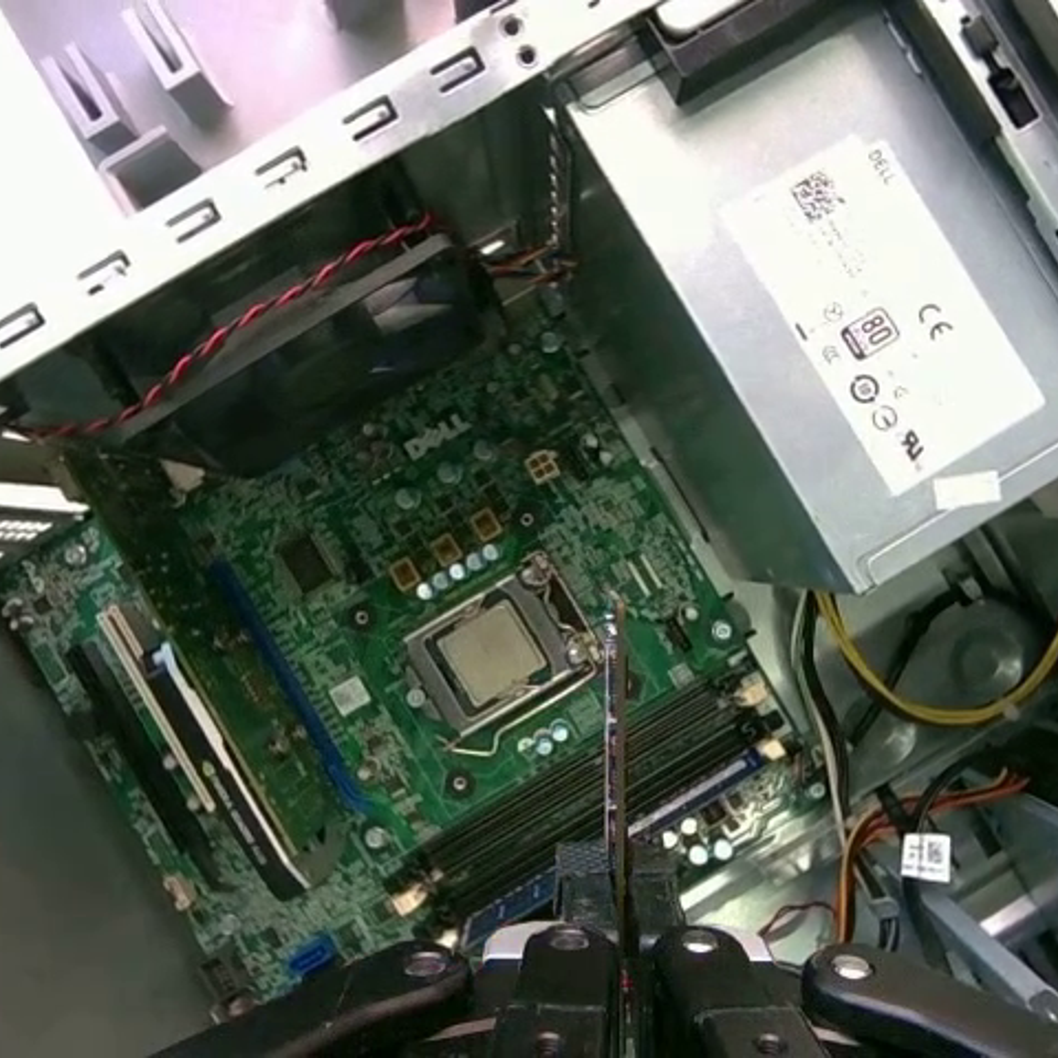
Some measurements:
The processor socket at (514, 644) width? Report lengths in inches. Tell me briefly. The width of the processor socket at (514, 644) is 2.6 in.
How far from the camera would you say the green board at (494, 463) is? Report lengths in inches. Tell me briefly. The distance between the lens and the green board at (494, 463) is 13.5 in.
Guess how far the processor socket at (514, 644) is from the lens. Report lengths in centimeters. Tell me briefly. The z-distance from the camera to the processor socket at (514, 644) is 33.6 cm.
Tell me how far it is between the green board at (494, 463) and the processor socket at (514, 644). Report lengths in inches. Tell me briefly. Going straight from the green board at (494, 463) to the processor socket at (514, 644) covers 2.8 in.
